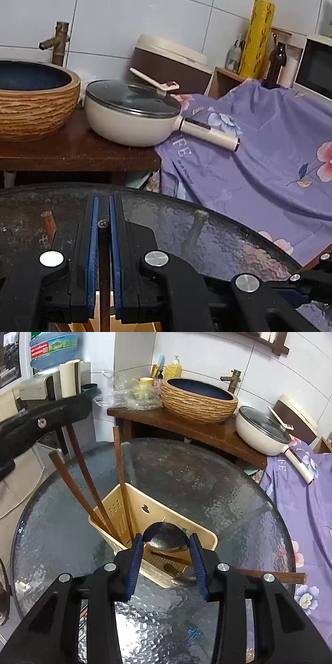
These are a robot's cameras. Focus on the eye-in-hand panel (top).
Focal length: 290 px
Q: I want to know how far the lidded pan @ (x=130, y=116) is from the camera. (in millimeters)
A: About 723 mm.
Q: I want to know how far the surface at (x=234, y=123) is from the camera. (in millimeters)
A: Close to 904 mm.
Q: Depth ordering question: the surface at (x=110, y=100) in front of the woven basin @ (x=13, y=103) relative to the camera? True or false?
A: false
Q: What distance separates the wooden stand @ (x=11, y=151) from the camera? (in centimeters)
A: Its depth is about 61.9 cm.
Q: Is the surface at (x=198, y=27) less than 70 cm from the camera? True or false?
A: false
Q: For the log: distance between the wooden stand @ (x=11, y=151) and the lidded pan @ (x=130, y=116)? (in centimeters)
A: Around 30.7 cm.
